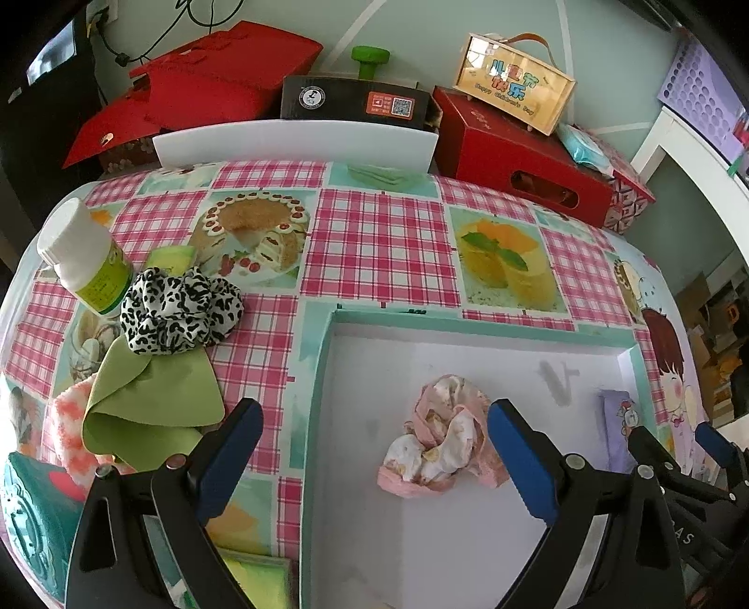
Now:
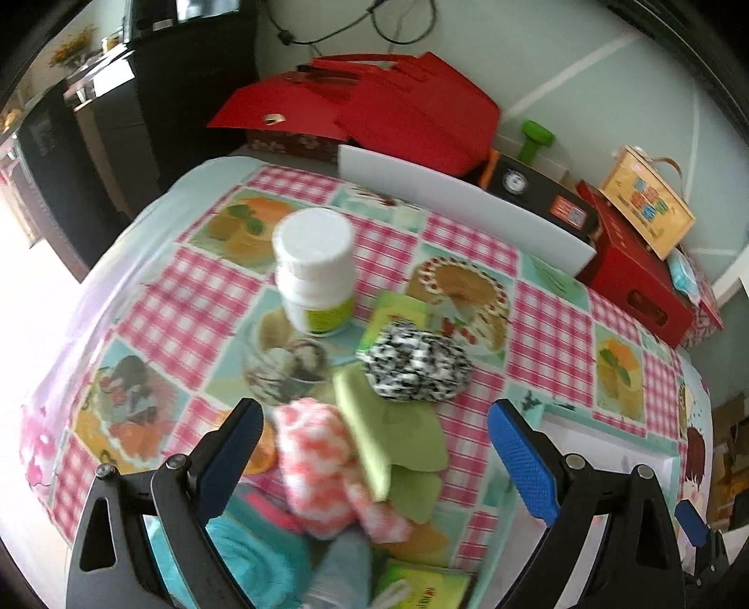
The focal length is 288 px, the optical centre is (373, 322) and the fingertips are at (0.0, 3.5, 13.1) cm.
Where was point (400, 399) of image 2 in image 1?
[152, 351]
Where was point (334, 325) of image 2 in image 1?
[111, 299]
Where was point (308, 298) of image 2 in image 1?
[68, 280]
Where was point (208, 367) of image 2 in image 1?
[52, 375]
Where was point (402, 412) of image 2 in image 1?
[166, 366]
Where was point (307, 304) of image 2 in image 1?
[72, 285]
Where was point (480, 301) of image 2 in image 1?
[268, 224]
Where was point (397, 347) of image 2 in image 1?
[132, 296]
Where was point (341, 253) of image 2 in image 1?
[67, 227]
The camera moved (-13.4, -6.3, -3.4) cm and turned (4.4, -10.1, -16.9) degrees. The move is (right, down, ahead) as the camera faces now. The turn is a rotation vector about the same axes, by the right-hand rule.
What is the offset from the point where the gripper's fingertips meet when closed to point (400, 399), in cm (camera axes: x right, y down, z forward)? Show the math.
In image 1: (152, 351)
Lens distortion: too large to triangulate
Estimated depth ≈ 20.0 cm
Right of the camera ≈ 2.0 cm
Down from the camera ≈ 5.5 cm
Offset = (right, down, depth) − fingertips = (2.0, 5.5, 20.0) − (0.0, 3.5, 13.1) = (2.0, 2.0, 6.9) cm
Between the fingers? no
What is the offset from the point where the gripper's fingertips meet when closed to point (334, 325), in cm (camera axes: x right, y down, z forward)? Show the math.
In image 1: (111, 299)
Lens distortion: too large to triangulate
Estimated depth ≈ 22.4 cm
Right of the camera = (x − centre x) × depth ÷ focal length = (334 − 373) × 22.4 ÷ 288 = -3.0 cm
Down from the camera = (y − centre y) × depth ÷ focal length = (325 − 322) × 22.4 ÷ 288 = 0.2 cm
Offset = (right, down, depth) − fingertips = (-3.0, 0.2, 22.4) − (0.0, 3.5, 13.1) = (-3.0, -3.3, 9.3) cm
Between the fingers? no
